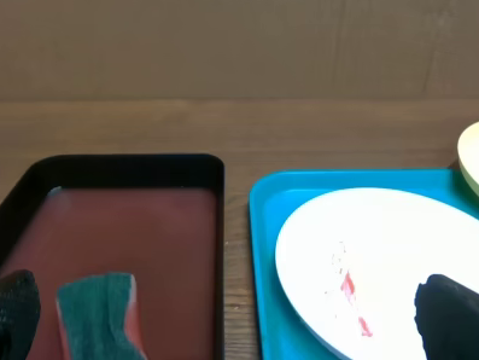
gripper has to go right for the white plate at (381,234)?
Yes
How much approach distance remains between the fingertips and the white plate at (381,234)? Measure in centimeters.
Approx. 20 centimeters
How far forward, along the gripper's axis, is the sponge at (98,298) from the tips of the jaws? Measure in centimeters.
Approx. 11 centimeters
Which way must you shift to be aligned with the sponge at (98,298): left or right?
Left
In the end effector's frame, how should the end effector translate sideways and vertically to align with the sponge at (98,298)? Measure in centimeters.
Left: 8 centimeters, down: 12 centimeters
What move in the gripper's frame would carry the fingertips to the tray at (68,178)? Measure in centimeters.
Left: 16 centimeters, down: 12 centimeters, forward: 27 centimeters
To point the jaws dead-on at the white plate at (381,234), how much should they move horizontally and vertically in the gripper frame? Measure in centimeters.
Right: 13 centimeters, down: 14 centimeters
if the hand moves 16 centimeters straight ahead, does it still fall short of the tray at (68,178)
Yes
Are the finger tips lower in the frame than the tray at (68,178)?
Yes
